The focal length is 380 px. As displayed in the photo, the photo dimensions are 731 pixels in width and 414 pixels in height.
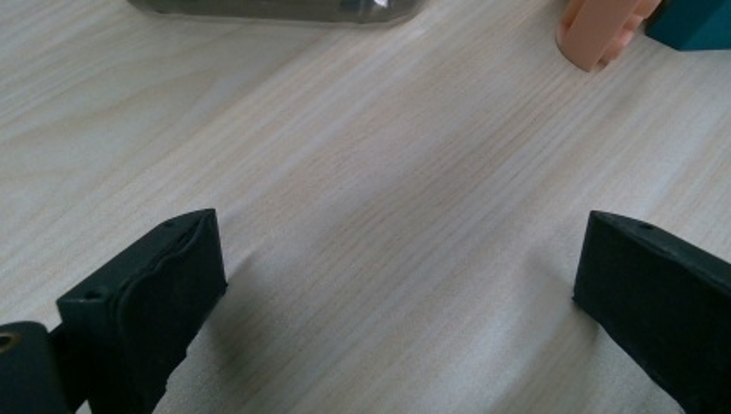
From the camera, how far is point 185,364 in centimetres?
9.2

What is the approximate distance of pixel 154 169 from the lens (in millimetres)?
116

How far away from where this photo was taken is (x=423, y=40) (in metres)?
0.139

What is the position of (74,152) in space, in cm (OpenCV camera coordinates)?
(-9.3, -1.8, 11.9)

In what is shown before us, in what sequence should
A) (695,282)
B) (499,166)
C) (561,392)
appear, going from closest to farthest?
(695,282) → (561,392) → (499,166)

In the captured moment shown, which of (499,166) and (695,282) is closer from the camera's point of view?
(695,282)

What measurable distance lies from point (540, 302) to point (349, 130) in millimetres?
76

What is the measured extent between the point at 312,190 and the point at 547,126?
0.260 feet

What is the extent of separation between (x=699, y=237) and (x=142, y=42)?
0.196 meters

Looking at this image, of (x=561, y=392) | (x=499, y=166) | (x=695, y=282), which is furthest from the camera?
(x=499, y=166)

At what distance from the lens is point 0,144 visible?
0.396ft

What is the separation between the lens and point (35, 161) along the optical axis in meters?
0.118

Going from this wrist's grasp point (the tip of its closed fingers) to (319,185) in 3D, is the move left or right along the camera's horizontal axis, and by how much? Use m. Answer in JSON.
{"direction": "left", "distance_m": 0.023}

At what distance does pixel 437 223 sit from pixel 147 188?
0.288 feet

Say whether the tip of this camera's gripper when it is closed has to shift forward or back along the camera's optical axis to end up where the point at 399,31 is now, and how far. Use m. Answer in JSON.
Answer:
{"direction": "forward", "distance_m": 0.028}

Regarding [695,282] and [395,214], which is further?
[395,214]

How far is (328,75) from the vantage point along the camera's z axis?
13.2cm

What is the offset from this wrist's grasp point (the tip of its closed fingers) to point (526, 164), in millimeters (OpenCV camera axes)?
(41, -21, 3)

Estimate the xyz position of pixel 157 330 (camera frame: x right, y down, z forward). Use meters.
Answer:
(-0.035, 0.020, 0.062)

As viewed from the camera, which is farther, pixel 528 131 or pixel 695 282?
pixel 528 131

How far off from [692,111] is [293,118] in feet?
0.440

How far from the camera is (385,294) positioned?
0.327ft

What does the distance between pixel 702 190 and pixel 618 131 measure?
0.095ft

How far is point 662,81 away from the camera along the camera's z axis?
13.1 centimetres

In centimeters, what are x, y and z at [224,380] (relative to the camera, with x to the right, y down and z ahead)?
(-3.4, 4.2, 9.1)

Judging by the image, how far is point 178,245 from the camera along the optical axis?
70 millimetres

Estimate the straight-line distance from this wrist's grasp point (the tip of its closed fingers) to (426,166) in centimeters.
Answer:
2.2
